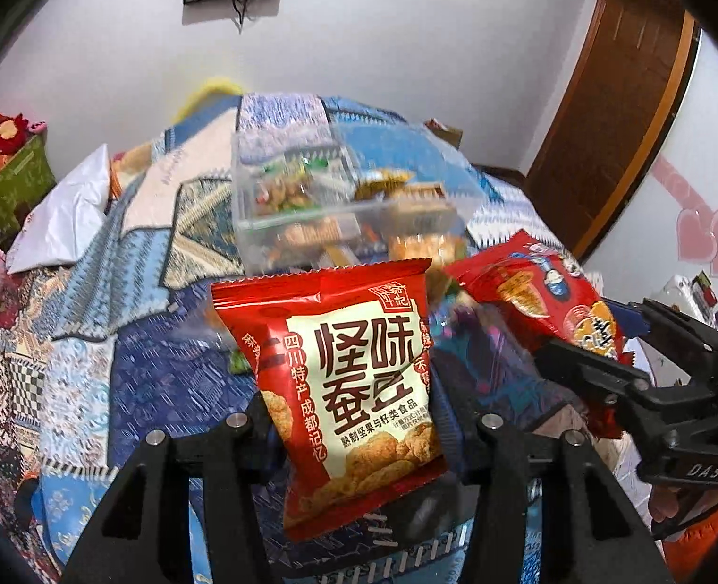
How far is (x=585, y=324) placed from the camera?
4.52 inches

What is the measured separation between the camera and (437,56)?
1.098 metres

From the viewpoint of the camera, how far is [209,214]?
1.073 feet

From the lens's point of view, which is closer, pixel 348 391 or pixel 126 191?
pixel 348 391

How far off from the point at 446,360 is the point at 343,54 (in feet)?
4.720

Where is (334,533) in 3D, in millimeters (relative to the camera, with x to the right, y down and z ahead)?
(-16, 144, 129)

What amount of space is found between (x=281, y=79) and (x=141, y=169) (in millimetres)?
866

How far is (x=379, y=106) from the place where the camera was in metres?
1.294

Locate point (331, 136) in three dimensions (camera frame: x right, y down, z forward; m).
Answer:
(-0.047, -0.256, 0.428)

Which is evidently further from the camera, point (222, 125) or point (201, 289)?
point (222, 125)

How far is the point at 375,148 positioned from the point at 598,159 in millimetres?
1843

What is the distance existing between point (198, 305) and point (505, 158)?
224.5cm

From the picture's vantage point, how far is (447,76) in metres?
1.207

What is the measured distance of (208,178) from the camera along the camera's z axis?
0.349 m

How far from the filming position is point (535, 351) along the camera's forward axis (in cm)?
10.5

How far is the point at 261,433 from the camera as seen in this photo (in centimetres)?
7.4

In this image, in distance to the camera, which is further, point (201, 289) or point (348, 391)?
point (201, 289)

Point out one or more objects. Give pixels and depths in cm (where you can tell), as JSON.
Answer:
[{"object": "clear plastic box", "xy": [337, 212]}, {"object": "brown door", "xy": [615, 113]}, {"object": "red bean-snack bag", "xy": [347, 364], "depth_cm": 9.2}, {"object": "white bag", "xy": [68, 212]}]
